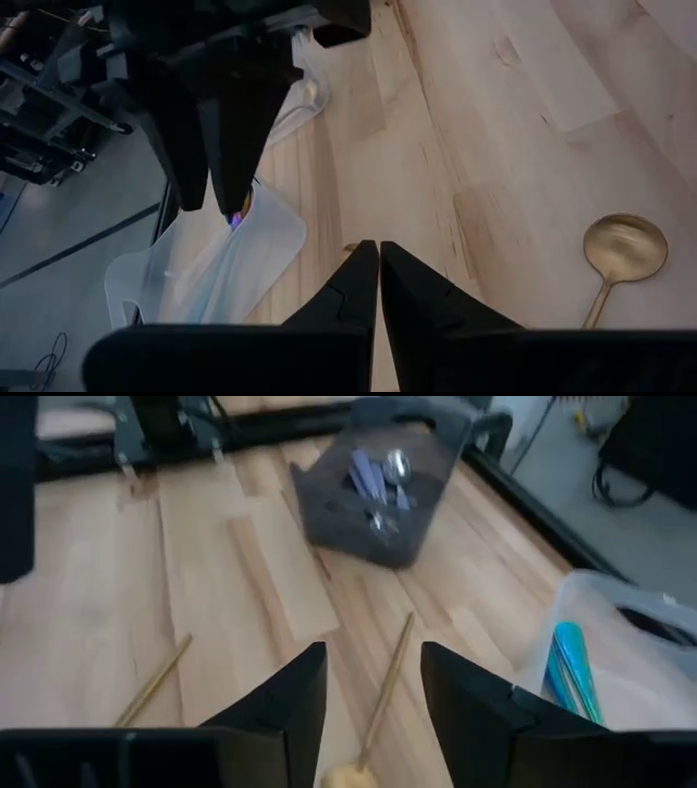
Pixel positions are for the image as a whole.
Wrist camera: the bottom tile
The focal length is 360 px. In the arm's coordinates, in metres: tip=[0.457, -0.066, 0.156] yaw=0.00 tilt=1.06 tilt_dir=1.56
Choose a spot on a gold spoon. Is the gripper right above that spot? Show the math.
Gold spoon: pixel (376, 713)
Going straight down, the gripper lands at: (355, 778)
Error right in the image ≈ 0.015 m
Error up in the image ≈ 0.044 m
Image right, in the arm's axes = (cos(yaw), sin(yaw)) = (cos(0.00), sin(0.00)) = (1.000, 0.000)
Image up, in the arm's axes = (-sin(yaw), cos(yaw)) = (0.000, 1.000)
Move = error right × image right + error up × image up = 0.015 × (1.000, 0.000) + 0.044 × (0.000, 1.000) = (0.015, 0.044) m
New position = tip + move = (0.457, -0.066) + (0.015, 0.044) = (0.472, -0.022) m
Length of the move = √(0.015² + 0.044²) = 0.046 m
Lined up (within 0.02 m)? 0.046 ≥ 0.02, so no
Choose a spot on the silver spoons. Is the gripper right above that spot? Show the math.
Silver spoons: pixel (376, 481)
Going straight down, the gripper lands at: (355, 778)
Error right in the image ≈ 0.026 m
Error up in the image ≈ 0.320 m
Image right, in the arm's axes = (cos(yaw), sin(yaw)) = (cos(0.00), sin(0.00)) = (1.000, 0.000)
Image up, in the arm's axes = (-sin(yaw), cos(yaw)) = (0.000, 1.000)
Move = error right × image right + error up × image up = 0.026 × (1.000, 0.000) + 0.320 × (0.000, 1.000) = (0.026, 0.320) m
New position = tip + move = (0.457, -0.066) + (0.026, 0.320) = (0.483, 0.254) m
Length of the move = √(0.026² + 0.320²) = 0.321 m
Lined up (within 0.02 m)? 0.321 ≥ 0.02, so no
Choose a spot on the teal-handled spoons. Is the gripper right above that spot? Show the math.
Teal-handled spoons: pixel (568, 670)
Going straight down, the gripper lands at: (355, 778)
Error right in the image ≈ 0.159 m
Error up in the image ≈ 0.070 m
Image right, in the arm's axes = (cos(yaw), sin(yaw)) = (cos(0.00), sin(0.00)) = (1.000, 0.000)
Image up, in the arm's axes = (-sin(yaw), cos(yaw)) = (0.000, 1.000)
Move = error right × image right + error up × image up = 0.159 × (1.000, 0.000) + 0.070 × (0.000, 1.000) = (0.159, 0.070) m
New position = tip + move = (0.457, -0.066) + (0.159, 0.070) = (0.616, 0.004) m
Length of the move = √(0.159² + 0.070²) = 0.174 m
Lined up (within 0.02 m)? 0.174 ≥ 0.02, so no
